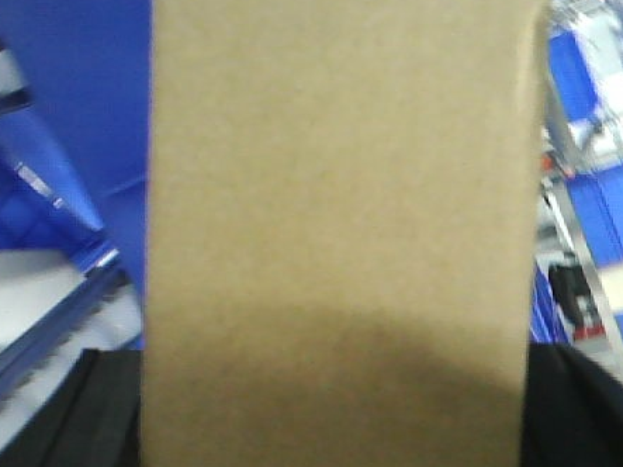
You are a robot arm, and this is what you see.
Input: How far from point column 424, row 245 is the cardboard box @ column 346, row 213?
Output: 10 millimetres.
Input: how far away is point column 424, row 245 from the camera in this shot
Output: 86 millimetres.
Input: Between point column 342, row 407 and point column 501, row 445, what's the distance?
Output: 20 millimetres.
